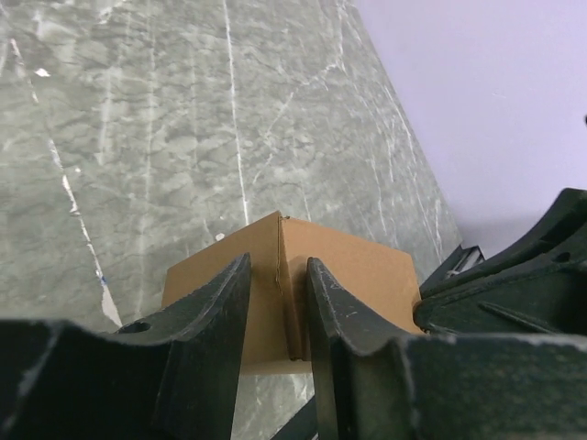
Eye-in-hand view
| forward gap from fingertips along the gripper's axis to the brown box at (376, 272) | 18 millimetres. |
